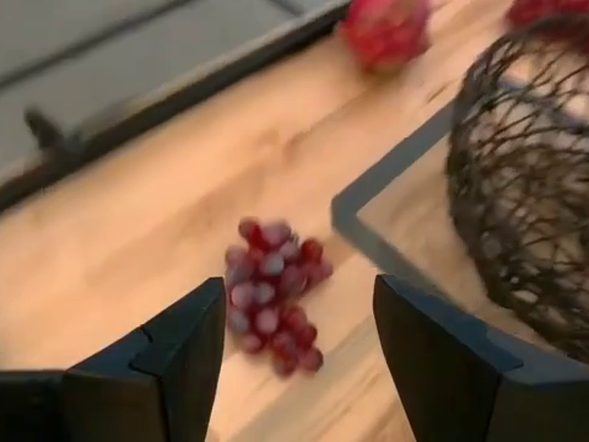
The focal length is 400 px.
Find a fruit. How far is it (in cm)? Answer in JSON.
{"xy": [276, 268], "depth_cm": 30.2}
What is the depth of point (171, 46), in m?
0.51
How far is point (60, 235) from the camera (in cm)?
34.9
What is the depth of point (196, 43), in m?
0.51
